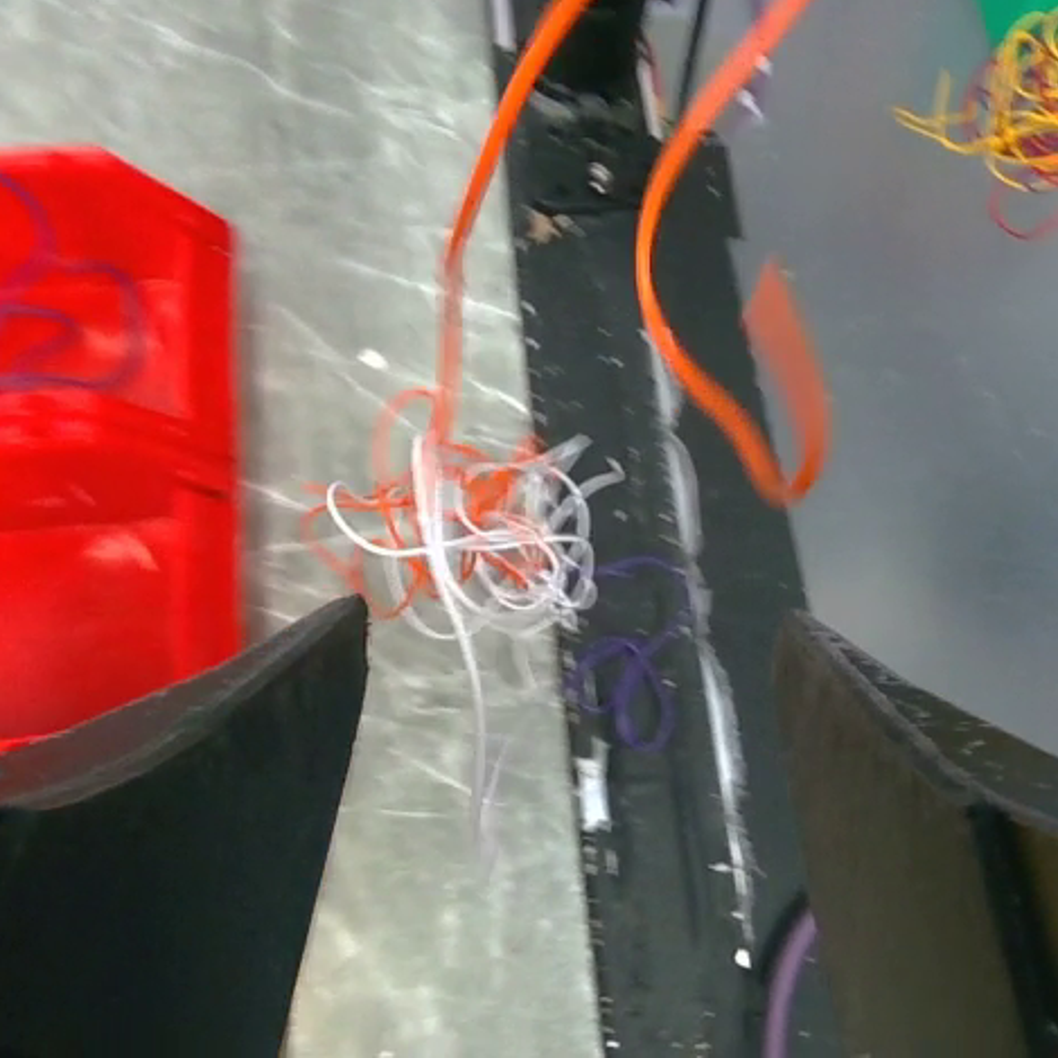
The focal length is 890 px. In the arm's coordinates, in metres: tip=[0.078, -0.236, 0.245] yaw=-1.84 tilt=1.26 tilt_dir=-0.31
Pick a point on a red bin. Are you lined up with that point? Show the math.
Red bin: pixel (43, 427)
Where the gripper would land, going straight down: (507, 773)
Error right in the image ≈ -0.173 m
Error up in the image ≈ 0.104 m
Image right, in the arm's axes = (cos(yaw), sin(yaw)) = (cos(-1.84), sin(-1.84)) = (-0.266, -0.964)
Image up, in the arm's axes = (-sin(yaw), cos(yaw)) = (0.964, -0.266)
Move = error right · image right + error up · image up = -0.173 · (-0.266, -0.964) + 0.104 · (0.964, -0.266) = (0.146, 0.139) m
Target = tip + move = (0.078, -0.236) + (0.146, 0.139) = (0.224, -0.097) m
Length of the move = √(0.146² + 0.139²) = 0.202 m
Lined up (within 0.02 m)? 0.202 ≥ 0.02, so no
